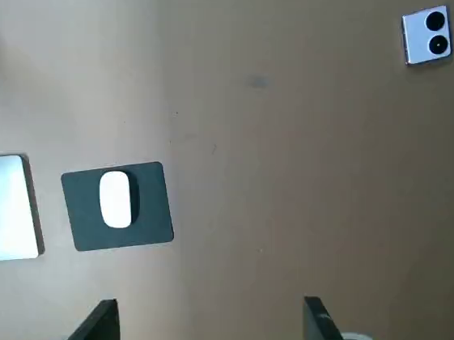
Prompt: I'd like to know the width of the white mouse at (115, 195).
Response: About 60 millimetres.

